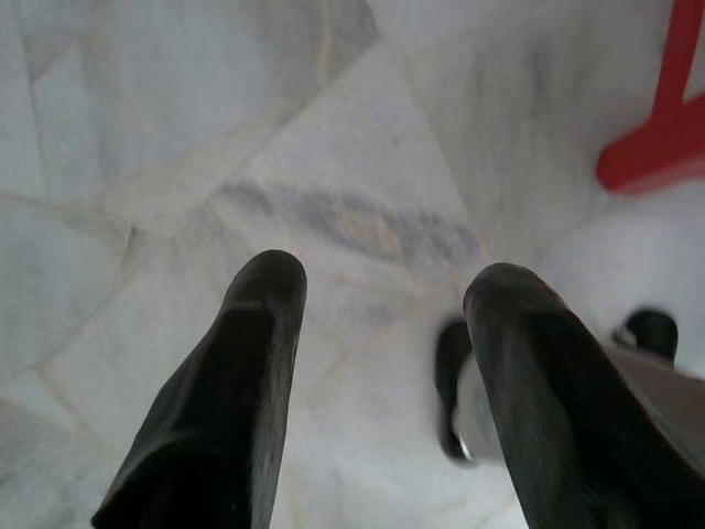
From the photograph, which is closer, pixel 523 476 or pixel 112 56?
pixel 523 476

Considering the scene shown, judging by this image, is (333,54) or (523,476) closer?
(523,476)

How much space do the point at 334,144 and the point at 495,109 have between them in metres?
0.236

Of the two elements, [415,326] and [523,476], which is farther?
[415,326]

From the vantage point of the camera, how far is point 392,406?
65.8 cm

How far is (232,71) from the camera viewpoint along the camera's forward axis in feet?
2.197

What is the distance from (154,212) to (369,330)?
37.9cm

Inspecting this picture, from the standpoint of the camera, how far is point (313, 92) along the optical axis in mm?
657

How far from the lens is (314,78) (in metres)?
0.657

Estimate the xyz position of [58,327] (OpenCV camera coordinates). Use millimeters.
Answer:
(-484, 102, 716)

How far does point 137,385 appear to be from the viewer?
0.706 metres

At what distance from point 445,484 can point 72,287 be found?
657 mm

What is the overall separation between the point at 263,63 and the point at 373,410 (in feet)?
1.784

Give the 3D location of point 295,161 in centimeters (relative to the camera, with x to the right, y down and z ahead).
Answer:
(-9.2, -15.3, 66.3)

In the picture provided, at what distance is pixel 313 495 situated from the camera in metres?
0.676

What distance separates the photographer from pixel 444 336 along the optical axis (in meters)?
0.647

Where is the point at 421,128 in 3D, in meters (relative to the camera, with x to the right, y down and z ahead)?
(0.092, -0.197, 0.643)

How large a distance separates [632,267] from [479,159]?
0.261 m

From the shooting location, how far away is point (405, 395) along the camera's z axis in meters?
0.655

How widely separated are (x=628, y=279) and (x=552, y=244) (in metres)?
0.115

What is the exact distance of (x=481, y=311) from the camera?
0.096 m
